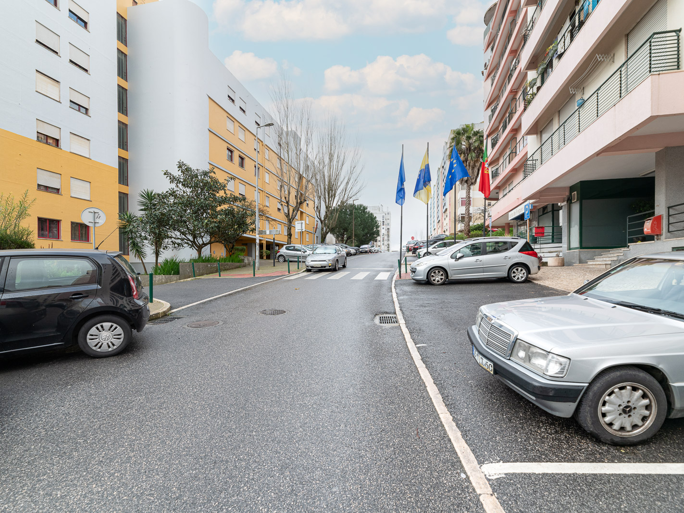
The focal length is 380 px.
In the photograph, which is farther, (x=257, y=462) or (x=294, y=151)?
(x=294, y=151)

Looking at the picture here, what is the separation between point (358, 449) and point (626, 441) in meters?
1.95

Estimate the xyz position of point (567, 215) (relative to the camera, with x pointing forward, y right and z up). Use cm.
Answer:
(1998, 1181, 214)

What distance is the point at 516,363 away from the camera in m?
3.19

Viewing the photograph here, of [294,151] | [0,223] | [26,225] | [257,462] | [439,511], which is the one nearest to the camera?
[439,511]

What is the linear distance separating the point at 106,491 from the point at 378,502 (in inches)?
65.1

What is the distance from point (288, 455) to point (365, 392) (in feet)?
4.38

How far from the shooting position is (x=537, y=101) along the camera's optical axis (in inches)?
741

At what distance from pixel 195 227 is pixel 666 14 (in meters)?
19.6

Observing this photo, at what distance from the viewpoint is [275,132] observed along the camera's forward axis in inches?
1313

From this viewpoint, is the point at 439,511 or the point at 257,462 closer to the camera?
the point at 439,511

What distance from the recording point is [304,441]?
2.90 meters

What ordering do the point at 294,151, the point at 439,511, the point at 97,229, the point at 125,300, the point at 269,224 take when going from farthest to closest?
1. the point at 269,224
2. the point at 294,151
3. the point at 97,229
4. the point at 125,300
5. the point at 439,511

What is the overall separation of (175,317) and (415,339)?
5.24 meters

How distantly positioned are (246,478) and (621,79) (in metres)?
14.4

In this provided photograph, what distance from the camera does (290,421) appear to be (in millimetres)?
3241

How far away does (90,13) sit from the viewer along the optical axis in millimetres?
24285

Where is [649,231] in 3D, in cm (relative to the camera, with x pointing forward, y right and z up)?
(1172, 942, 78)

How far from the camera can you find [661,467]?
2.53 m

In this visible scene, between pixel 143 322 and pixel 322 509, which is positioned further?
pixel 143 322

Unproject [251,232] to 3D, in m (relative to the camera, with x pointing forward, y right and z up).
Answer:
(30.60, -7.24, 1.89)

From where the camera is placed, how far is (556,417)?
3.29 meters

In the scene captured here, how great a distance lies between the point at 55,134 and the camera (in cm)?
2171
